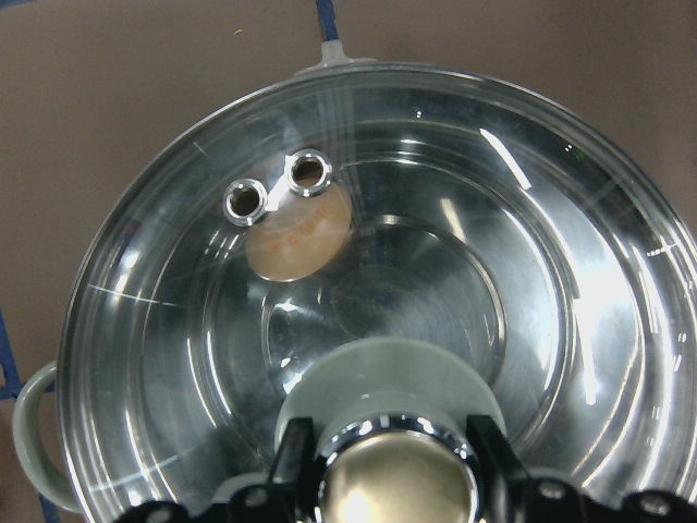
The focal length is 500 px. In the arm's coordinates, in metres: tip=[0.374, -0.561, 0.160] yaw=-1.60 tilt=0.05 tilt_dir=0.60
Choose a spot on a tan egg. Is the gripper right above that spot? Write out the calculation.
Tan egg: pixel (298, 239)
Going straight down, the gripper lands at: (389, 447)
Offset right in the image ≈ -0.039 m
Offset up in the image ≈ 0.066 m
Image right, in the arm's axes = (cos(yaw), sin(yaw)) = (cos(-1.60), sin(-1.60)) = (-0.029, -1.000)
Image up, in the arm's axes = (-sin(yaw), cos(yaw)) = (1.000, -0.029)
Move = offset right × image right + offset up × image up = -0.039 × (-0.029, -1.000) + 0.066 × (1.000, -0.029) = (0.067, 0.037) m
New position = tip + move = (0.374, -0.561) + (0.067, 0.037) = (0.441, -0.524) m
Distance to move = √(0.067² + 0.037²) = 0.077 m
Lined up (within 0.02 m)? 0.077 ≥ 0.02, so no
